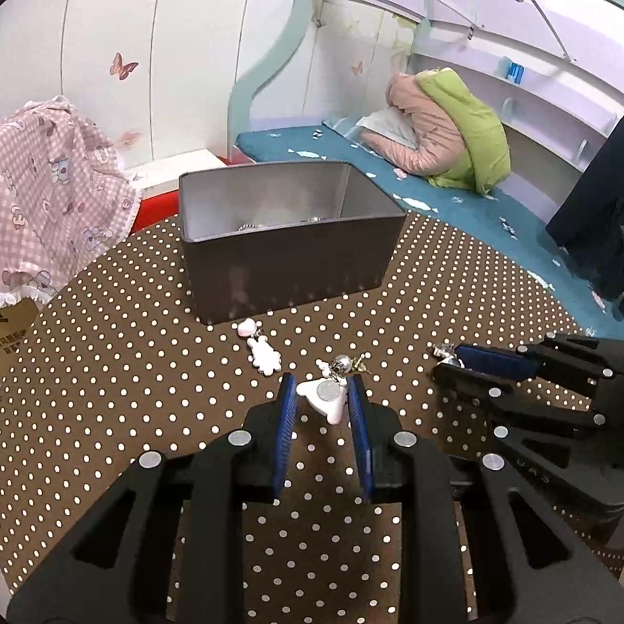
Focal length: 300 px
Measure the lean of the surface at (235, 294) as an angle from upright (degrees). 1 deg
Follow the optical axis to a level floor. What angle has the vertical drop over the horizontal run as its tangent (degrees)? 49 deg
